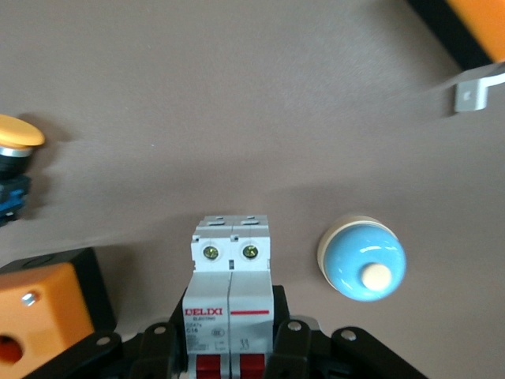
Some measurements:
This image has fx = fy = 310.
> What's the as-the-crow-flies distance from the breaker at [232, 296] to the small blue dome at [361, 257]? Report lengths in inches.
4.9 inches
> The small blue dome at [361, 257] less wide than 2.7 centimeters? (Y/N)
N
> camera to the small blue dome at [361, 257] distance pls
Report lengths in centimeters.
21.1 centimeters
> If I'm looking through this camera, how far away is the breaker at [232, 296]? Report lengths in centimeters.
11.8 centimeters
